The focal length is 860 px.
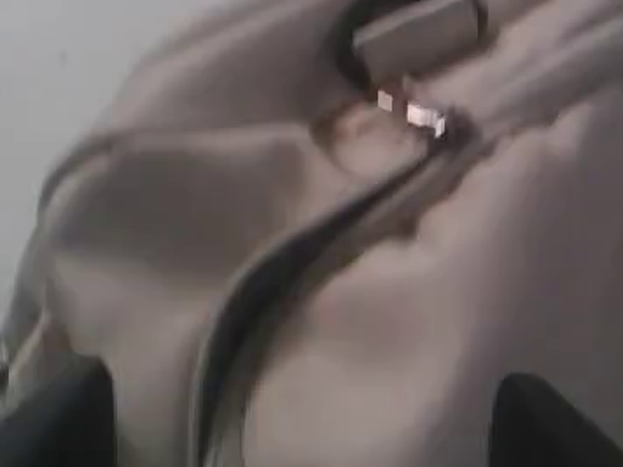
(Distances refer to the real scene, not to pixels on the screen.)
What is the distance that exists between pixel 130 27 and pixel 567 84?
322 millimetres

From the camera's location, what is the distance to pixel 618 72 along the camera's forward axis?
0.22m

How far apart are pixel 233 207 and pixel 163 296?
29mm

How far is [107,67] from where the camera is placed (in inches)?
18.39

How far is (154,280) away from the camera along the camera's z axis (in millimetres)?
215

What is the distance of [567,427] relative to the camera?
0.10 metres

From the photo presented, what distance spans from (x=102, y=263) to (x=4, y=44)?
1.013 ft

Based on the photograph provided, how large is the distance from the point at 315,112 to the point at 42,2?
30.3 cm

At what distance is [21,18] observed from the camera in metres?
0.48

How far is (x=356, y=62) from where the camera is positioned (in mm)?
247

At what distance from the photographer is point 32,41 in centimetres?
47.6

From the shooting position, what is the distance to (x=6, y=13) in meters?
0.48

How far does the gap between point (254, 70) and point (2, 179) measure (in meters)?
0.25

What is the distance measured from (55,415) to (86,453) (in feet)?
0.04

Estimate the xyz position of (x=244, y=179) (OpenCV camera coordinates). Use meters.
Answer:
(-0.018, -0.014, 0.224)

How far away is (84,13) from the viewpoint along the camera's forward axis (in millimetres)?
484

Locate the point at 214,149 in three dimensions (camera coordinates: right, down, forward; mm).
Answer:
(-25, -22, 220)

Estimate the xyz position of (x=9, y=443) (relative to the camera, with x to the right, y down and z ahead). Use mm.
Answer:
(-32, 22, 92)
